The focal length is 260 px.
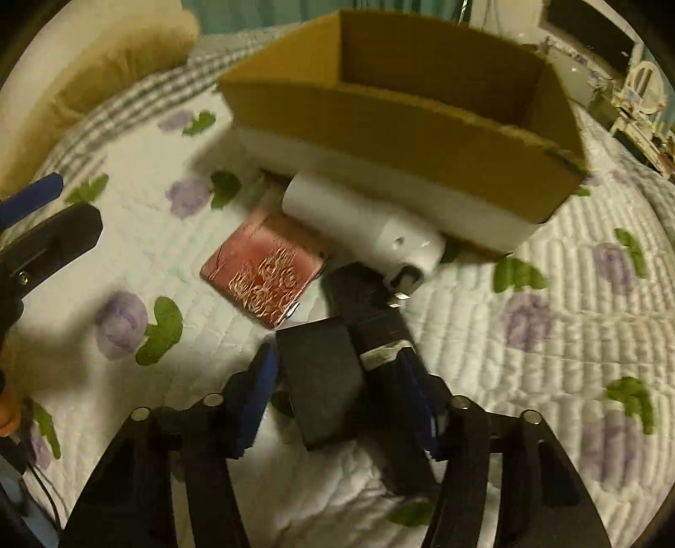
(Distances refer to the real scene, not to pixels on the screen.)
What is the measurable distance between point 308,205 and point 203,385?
0.417 feet

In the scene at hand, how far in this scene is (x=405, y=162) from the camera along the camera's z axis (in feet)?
0.401

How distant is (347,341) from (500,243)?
115 millimetres

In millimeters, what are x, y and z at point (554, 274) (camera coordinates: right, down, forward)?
(161, -7, 143)

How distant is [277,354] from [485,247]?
147 mm

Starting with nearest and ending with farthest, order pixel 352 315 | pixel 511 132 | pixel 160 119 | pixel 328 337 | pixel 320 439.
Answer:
1. pixel 511 132
2. pixel 320 439
3. pixel 328 337
4. pixel 352 315
5. pixel 160 119

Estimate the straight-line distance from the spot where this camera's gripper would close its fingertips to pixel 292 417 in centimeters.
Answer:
5.0

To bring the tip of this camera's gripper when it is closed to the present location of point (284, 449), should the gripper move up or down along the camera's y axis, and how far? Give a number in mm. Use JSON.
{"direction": "down", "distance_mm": 60}

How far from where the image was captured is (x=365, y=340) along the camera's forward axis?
0.466 feet

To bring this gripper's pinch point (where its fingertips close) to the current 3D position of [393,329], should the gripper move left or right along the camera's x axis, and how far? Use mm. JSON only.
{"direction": "right", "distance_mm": 31}

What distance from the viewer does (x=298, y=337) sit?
12.7 cm

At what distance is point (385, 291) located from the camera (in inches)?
6.21

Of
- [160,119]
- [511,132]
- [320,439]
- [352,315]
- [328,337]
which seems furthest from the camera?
[160,119]

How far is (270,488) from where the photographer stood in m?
0.114

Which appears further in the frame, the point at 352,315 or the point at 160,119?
the point at 160,119

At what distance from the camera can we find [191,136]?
202mm

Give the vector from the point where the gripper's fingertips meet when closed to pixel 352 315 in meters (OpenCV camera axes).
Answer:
(0.008, -0.018, 0.022)

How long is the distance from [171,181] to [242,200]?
0.234ft

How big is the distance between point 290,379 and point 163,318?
101mm

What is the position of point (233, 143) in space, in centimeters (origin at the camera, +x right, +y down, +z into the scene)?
(-10.2, -13.7, 21.5)

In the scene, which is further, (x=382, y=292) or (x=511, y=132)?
(x=382, y=292)

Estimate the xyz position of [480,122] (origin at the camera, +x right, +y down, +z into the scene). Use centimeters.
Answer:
(6.0, -6.7, 8.1)

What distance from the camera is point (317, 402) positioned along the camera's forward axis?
11.1cm

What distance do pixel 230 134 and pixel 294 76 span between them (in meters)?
0.089

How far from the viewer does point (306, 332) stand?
0.128m

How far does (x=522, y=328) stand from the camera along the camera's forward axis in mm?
139

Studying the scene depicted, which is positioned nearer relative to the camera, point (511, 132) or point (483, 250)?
point (511, 132)
